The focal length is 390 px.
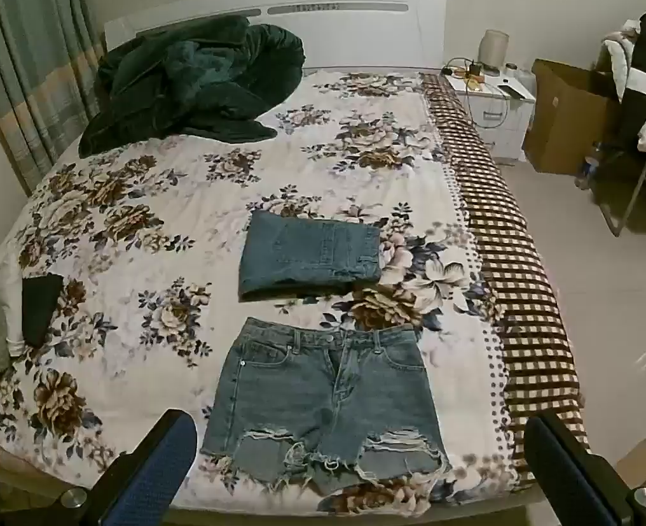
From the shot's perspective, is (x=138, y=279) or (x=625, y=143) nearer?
(x=138, y=279)

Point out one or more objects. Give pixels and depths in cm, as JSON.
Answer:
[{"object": "denim shorts", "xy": [326, 400], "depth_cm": 74.3}, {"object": "bed", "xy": [121, 225], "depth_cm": 113.5}]

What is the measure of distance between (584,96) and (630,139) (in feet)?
1.204

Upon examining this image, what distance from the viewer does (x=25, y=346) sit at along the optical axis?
85.0 cm

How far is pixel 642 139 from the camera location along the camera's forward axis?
4.280 ft

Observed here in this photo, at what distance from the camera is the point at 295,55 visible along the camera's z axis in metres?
1.807

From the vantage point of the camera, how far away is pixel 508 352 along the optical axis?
2.538 ft

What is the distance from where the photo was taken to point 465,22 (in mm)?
1760

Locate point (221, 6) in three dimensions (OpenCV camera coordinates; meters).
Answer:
(-0.575, -1.399, 1.746)

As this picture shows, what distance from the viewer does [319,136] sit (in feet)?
4.629

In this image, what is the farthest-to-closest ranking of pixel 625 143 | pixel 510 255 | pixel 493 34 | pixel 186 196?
pixel 493 34 → pixel 625 143 → pixel 186 196 → pixel 510 255

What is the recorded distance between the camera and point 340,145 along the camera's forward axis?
135.5cm

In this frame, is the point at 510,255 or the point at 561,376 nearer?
the point at 561,376

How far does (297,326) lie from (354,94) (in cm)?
125.7

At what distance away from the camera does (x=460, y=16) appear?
173.9 centimetres

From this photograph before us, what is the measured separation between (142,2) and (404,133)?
1699 mm

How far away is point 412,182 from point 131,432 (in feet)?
3.413

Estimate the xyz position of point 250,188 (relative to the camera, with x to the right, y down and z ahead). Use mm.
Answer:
(-227, -236, 1203)
